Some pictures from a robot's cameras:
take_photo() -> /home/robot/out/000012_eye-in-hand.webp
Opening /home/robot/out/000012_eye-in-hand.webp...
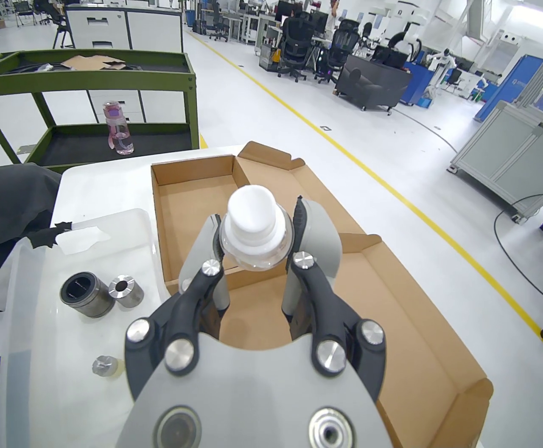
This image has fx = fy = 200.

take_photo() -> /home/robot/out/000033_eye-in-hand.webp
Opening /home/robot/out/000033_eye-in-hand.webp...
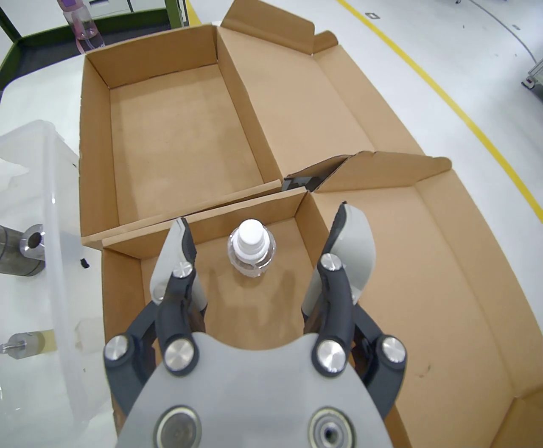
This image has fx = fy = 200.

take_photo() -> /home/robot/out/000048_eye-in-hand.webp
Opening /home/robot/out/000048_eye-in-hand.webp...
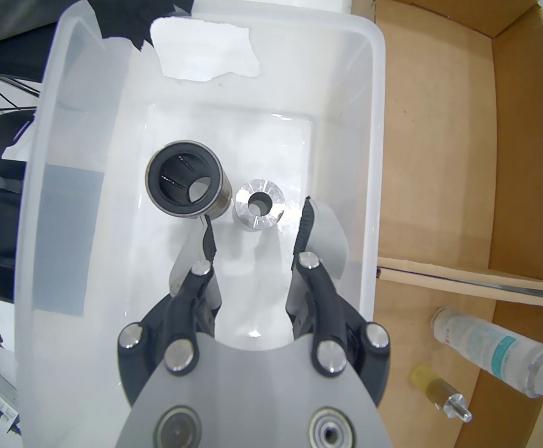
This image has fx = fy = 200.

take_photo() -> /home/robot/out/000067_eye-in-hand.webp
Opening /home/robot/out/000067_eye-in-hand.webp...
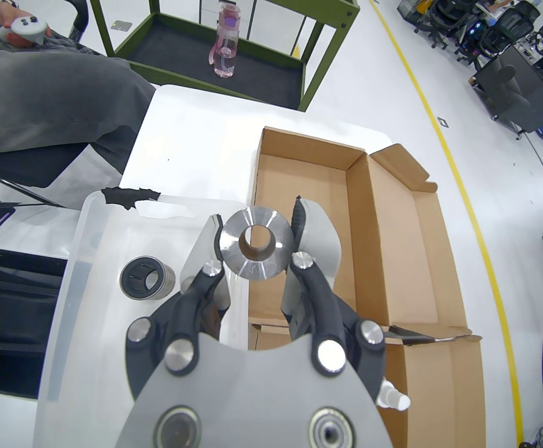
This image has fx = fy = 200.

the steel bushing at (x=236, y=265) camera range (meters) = 0.11
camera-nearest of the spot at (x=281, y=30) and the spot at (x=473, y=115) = spot at (x=281, y=30)
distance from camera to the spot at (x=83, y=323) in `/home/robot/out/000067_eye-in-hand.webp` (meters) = 0.26
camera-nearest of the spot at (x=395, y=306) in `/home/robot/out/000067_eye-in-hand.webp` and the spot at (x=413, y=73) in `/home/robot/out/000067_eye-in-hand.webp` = spot at (x=395, y=306) in `/home/robot/out/000067_eye-in-hand.webp`
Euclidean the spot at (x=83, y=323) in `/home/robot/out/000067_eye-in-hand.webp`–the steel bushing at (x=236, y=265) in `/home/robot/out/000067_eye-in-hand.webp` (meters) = 0.31
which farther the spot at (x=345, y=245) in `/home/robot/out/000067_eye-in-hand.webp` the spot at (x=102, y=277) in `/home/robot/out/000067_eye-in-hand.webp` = spot at (x=345, y=245) in `/home/robot/out/000067_eye-in-hand.webp`
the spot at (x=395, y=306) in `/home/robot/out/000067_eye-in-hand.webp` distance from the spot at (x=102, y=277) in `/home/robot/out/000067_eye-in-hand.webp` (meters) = 0.44
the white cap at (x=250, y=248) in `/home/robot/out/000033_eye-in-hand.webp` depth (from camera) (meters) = 0.13
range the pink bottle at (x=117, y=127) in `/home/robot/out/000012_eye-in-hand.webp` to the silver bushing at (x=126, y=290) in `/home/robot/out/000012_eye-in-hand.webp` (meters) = 0.81
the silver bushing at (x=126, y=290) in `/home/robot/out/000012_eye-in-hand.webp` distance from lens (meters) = 0.31
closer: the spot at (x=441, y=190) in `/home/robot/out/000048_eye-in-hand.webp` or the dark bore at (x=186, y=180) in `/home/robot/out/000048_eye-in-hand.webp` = dark bore at (x=186, y=180) in `/home/robot/out/000048_eye-in-hand.webp`
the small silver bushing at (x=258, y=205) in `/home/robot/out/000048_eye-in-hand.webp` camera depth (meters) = 0.16
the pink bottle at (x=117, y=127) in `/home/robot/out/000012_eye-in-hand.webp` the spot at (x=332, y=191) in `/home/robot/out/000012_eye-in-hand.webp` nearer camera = pink bottle at (x=117, y=127) in `/home/robot/out/000012_eye-in-hand.webp`
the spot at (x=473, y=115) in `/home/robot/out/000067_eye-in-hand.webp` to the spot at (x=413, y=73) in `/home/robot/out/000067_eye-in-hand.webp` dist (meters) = 0.89
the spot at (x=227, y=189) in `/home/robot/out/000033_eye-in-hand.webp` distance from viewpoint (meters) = 0.29
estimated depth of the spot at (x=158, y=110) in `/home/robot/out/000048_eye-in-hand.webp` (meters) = 0.20
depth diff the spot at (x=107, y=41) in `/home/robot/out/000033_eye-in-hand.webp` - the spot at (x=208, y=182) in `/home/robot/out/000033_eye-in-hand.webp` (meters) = 0.41
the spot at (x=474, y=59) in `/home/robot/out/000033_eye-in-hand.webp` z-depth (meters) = 1.56
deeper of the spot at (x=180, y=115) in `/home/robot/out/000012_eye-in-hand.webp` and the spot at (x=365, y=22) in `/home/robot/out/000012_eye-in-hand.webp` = spot at (x=365, y=22) in `/home/robot/out/000012_eye-in-hand.webp`
